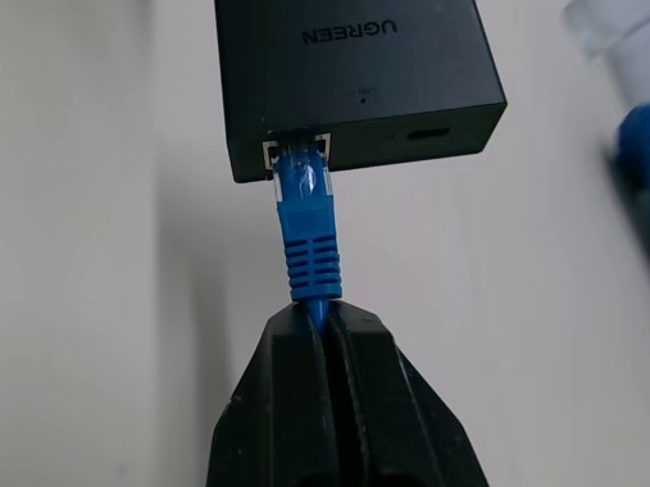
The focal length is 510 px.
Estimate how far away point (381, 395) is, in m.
0.067
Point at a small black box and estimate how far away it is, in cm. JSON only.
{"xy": [367, 55], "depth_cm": 10.4}
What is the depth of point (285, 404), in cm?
6.5
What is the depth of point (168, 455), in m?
0.146
